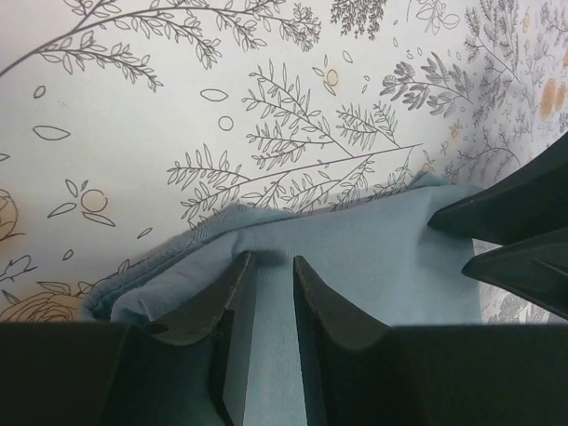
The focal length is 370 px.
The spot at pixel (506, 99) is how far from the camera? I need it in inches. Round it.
approx. 12 in
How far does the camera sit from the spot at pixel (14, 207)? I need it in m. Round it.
approx. 0.10 m
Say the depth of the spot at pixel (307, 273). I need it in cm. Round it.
approx. 12 cm
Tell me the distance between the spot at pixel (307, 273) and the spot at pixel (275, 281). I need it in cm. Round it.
approx. 5 cm
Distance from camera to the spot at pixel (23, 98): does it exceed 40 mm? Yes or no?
yes
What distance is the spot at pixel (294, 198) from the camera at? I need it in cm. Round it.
approx. 17 cm
